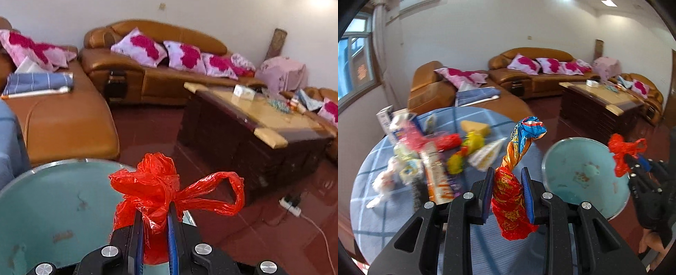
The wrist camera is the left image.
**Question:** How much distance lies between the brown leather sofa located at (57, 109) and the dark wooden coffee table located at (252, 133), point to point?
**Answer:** 93.6 centimetres

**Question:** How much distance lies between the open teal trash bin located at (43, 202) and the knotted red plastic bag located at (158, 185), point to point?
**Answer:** 20.0 centimetres

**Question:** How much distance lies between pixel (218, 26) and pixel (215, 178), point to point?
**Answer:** 352.9 centimetres

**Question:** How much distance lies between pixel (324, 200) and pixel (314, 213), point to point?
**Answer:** 31.3 centimetres

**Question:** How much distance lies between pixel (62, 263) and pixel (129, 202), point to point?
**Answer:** 29.3 centimetres

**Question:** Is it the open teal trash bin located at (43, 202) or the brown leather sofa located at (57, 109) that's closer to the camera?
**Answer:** the open teal trash bin

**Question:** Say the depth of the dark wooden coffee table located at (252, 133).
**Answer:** 105.1 centimetres

